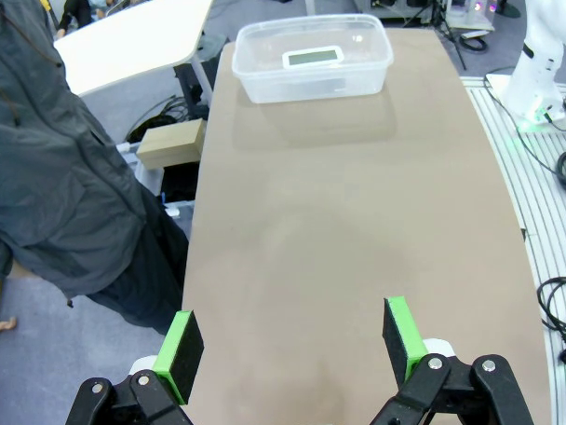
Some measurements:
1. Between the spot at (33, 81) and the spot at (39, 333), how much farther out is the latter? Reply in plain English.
Around 109.0 cm, I think.
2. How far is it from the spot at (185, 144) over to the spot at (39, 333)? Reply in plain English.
Close to 137.6 cm.
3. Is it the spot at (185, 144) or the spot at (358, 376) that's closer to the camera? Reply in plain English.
Going with the spot at (358, 376).
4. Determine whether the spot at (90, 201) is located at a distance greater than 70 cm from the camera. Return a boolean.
false
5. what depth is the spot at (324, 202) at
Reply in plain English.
I'd estimate 58.6 cm.
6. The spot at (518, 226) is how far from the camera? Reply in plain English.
Close to 50.6 cm.
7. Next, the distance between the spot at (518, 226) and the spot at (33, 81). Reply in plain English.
That's roughly 85.8 cm.
